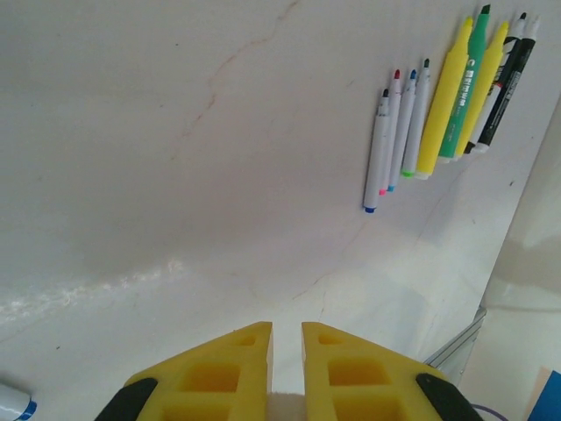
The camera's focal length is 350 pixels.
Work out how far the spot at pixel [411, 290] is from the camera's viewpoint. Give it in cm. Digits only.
38.1
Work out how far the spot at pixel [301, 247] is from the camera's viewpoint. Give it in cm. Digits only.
23.1
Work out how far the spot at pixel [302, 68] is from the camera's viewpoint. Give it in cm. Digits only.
18.0
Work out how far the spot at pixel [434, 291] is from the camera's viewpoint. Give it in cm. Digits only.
43.1
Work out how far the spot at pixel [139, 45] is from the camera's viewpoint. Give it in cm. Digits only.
12.8
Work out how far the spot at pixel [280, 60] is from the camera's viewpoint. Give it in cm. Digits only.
17.0
